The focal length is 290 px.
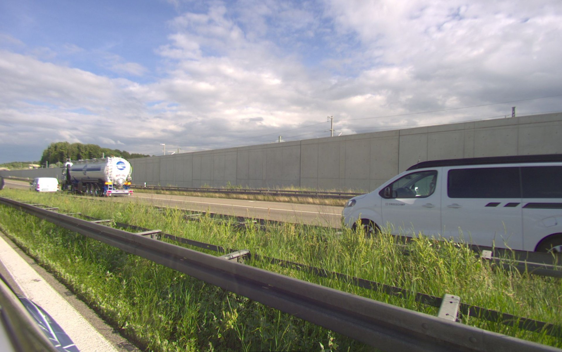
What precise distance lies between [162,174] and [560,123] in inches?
1909

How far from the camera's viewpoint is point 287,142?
31.4m

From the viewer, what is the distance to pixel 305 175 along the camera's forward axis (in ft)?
98.3

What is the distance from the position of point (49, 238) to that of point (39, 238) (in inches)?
15.9

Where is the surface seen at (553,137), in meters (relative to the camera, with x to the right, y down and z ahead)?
(16.89, -2.25, 17.83)

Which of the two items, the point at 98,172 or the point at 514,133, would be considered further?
the point at 98,172

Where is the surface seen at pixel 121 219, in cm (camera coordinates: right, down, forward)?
(-312, 86, 586)

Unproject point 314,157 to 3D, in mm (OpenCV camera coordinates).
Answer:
(3756, -1645, 29262)

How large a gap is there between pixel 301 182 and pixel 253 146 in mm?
8307

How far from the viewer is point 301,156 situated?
3027cm

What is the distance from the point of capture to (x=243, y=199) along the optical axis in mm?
26618

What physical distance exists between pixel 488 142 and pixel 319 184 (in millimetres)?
13926

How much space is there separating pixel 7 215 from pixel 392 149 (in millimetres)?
23894

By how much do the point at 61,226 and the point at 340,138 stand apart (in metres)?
23.9

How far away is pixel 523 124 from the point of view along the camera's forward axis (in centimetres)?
1875

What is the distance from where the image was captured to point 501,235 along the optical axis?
4997mm

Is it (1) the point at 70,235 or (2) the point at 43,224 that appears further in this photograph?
(2) the point at 43,224

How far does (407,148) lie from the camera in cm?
2343

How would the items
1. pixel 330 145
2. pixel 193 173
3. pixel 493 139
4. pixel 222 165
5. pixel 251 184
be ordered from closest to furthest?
pixel 493 139 < pixel 330 145 < pixel 251 184 < pixel 222 165 < pixel 193 173

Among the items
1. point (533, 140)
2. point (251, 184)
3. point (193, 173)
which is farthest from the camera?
point (193, 173)

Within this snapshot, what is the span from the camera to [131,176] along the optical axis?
26983 millimetres

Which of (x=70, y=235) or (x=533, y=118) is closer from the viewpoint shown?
(x=70, y=235)

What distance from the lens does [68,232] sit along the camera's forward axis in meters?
6.30
